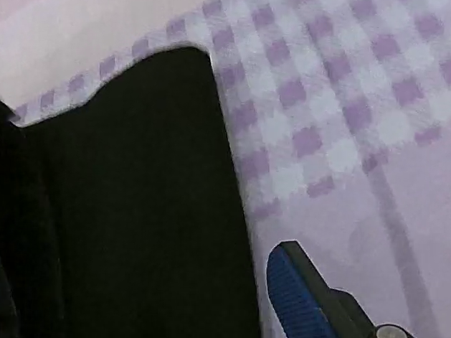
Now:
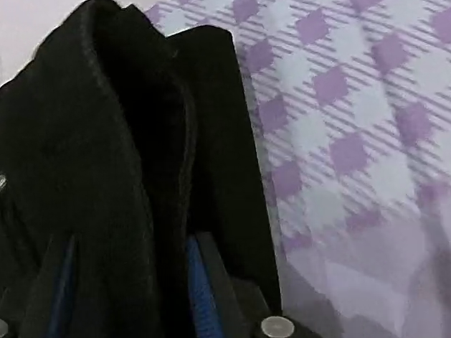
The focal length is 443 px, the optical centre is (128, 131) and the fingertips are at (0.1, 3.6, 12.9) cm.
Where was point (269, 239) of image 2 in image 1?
[241, 212]
